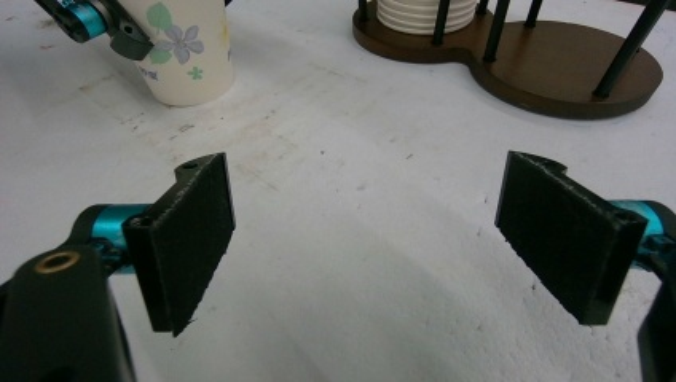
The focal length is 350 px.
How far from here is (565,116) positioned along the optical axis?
18.9 cm

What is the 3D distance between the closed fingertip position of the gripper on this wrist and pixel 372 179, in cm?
5.6

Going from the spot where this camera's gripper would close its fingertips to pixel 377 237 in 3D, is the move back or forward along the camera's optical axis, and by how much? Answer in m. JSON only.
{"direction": "forward", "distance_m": 0.031}

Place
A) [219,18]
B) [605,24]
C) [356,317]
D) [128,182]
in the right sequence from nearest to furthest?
[356,317] → [128,182] → [219,18] → [605,24]

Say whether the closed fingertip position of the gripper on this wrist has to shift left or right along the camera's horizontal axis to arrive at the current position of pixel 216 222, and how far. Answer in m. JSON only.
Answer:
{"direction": "left", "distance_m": 0.041}

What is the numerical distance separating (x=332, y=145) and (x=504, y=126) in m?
0.095

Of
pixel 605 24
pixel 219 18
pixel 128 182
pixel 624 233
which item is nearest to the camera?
pixel 624 233

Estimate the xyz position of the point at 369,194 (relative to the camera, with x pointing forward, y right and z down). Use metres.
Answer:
(0.160, 0.014, 0.002)

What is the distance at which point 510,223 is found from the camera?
0.100 meters

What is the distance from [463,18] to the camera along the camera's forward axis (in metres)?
0.238

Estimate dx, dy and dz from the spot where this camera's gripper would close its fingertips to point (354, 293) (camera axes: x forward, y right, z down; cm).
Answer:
(1.5, -0.3, 3.2)

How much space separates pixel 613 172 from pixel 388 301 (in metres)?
0.127

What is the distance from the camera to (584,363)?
0.356 feet

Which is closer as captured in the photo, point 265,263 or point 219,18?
point 265,263

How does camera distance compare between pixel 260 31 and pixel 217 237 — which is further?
pixel 260 31

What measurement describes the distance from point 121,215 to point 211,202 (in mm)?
21

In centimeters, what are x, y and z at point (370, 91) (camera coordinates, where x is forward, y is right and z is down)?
(21.7, 2.0, -6.2)

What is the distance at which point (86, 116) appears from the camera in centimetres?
21.2

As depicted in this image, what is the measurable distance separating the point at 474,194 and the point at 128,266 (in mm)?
136

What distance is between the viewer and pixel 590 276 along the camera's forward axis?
71 mm

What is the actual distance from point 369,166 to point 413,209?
3.3 cm

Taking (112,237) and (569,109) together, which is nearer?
(112,237)

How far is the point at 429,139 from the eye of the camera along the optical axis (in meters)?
0.184

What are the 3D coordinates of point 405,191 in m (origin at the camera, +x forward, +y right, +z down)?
(0.160, 0.031, 0.001)

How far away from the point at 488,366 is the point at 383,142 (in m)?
0.113

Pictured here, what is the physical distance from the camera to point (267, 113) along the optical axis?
206 millimetres

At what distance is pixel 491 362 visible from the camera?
0.110 meters
